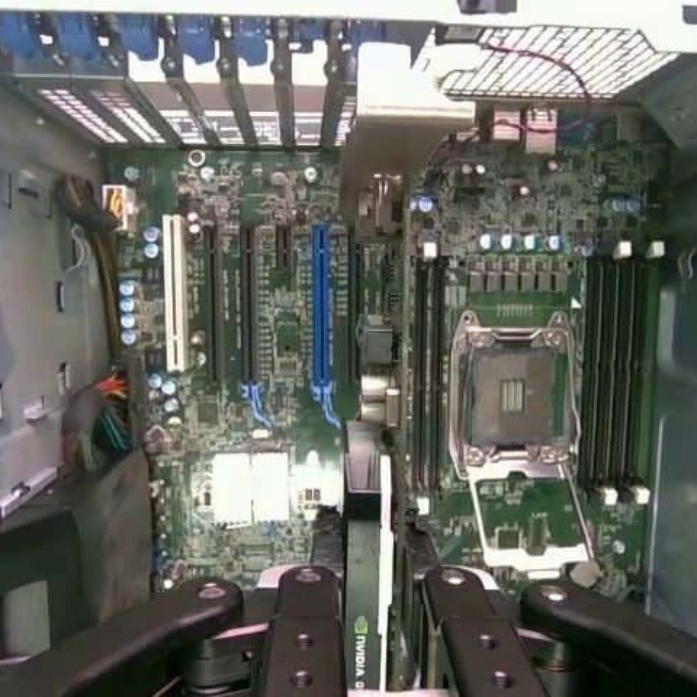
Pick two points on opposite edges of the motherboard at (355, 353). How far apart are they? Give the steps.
Physical span ≈ 31.4 cm
Opposite edges: (129, 350), (651, 357)
Span in pixels = √((651 − 129)² + (357 − 350)²) = 522 px
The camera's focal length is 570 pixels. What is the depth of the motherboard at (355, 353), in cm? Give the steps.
Depth = focal length × physical span ÷ span in pixels = 570 × 31.4 ÷ 522 = 34.3 cm
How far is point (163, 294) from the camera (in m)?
0.327
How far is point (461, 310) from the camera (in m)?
0.340
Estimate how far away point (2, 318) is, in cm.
21.7
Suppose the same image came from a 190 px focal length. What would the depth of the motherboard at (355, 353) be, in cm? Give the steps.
Depth = focal length × physical span ÷ span in pixels = 190 × 31.4 ÷ 522 = 11.4 cm
